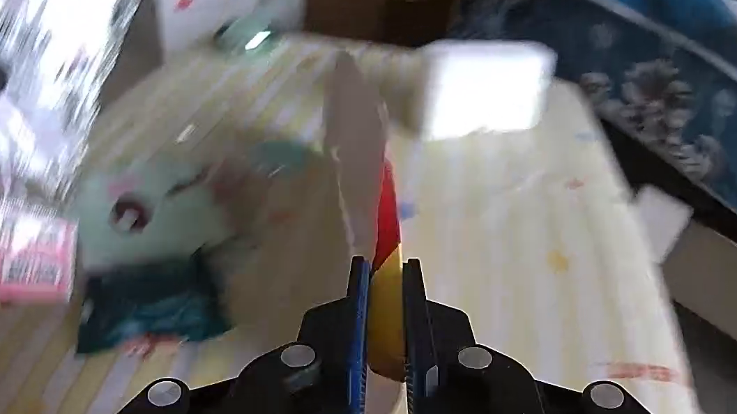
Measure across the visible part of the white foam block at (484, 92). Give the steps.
Physical size ≈ 6.8 cm
Endpoints: (484, 41), (484, 131)
Apparent size = 131 − 41 = 90 px
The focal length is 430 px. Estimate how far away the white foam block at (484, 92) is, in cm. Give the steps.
Depth = focal length × physical size ÷ apparent size = 430 × 6.8 ÷ 90 = 32.5 cm
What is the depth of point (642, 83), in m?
0.459
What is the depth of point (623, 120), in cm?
49.9
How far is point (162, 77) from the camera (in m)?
0.371
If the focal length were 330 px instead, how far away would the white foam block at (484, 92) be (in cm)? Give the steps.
Depth = focal length × physical size ÷ apparent size = 330 × 6.8 ÷ 90 = 24.9 cm
